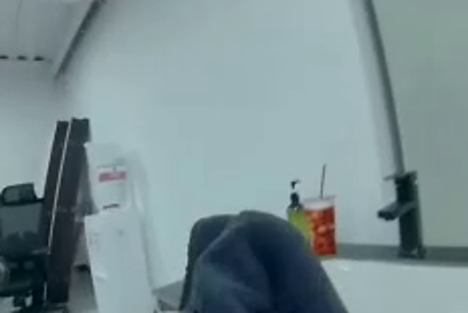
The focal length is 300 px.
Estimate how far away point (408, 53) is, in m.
0.854
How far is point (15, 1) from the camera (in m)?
2.129
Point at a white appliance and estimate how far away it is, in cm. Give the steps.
Position in the image: (113, 233)
Endpoints: (92, 271), (146, 261)
Span in the image = √((146 − 92)² + (271 − 261)²) = 55 px
Real span ≈ 34.7 cm
Distance from the camera = focal length × real span / span in the image = 300 × 34.7 / 55 = 189.3 cm
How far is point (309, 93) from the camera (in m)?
0.931
